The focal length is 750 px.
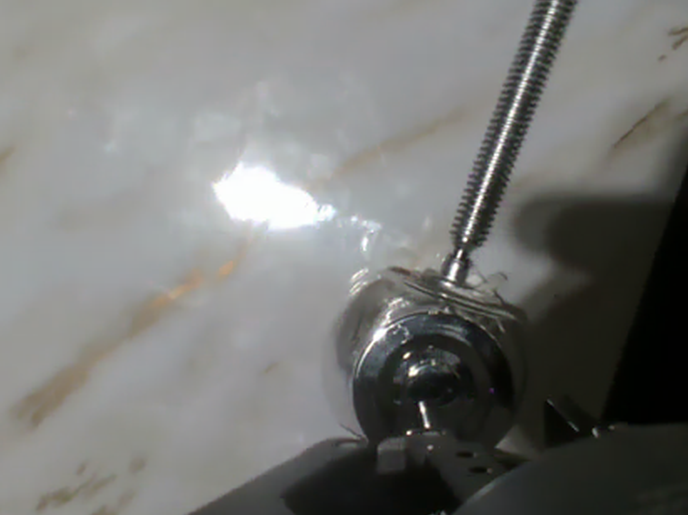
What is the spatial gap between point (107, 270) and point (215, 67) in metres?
0.099

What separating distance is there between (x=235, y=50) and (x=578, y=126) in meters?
0.149

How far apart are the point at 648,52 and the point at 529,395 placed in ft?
0.508

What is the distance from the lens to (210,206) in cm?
32.7

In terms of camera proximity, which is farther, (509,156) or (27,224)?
(27,224)

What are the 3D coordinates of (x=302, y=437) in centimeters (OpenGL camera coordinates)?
(-1.8, -7.8, -33.3)

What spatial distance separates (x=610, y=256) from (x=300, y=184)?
137 millimetres

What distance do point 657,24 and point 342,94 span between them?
0.136m

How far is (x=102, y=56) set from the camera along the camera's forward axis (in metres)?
0.325

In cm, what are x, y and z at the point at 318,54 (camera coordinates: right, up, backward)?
(-1.1, 8.6, -32.1)

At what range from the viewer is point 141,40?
324 mm

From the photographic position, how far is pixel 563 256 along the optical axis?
32.3 cm

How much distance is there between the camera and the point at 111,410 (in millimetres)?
335

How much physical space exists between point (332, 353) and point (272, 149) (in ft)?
0.301

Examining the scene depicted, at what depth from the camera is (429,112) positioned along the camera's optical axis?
321 mm

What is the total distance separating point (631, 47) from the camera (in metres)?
0.316

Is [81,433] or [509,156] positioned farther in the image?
[81,433]

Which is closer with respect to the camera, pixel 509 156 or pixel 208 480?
pixel 509 156

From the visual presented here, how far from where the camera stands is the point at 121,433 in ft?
1.102

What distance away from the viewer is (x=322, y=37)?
0.320m

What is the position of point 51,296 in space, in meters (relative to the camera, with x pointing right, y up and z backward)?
(-0.126, -0.017, -0.333)
